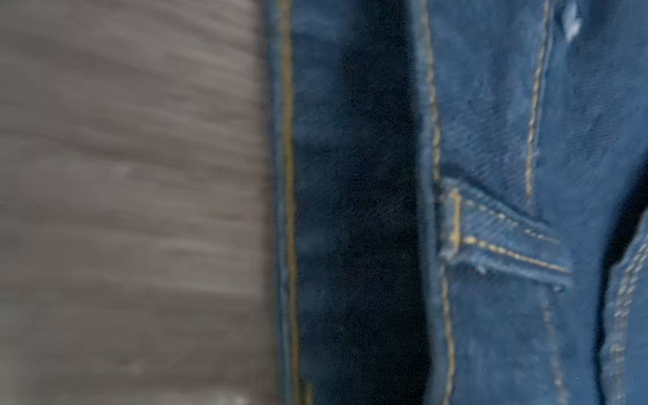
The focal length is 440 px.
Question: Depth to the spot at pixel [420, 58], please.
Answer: about 0.086 metres

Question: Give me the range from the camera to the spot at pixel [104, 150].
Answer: about 0.082 metres

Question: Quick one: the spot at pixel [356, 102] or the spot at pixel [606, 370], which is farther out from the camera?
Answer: the spot at pixel [606, 370]

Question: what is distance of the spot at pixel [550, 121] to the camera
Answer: about 0.102 metres

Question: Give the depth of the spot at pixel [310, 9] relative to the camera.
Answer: about 0.089 metres

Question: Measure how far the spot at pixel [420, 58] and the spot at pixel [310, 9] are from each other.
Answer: about 0.022 metres

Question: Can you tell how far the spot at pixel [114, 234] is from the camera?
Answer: about 0.084 metres

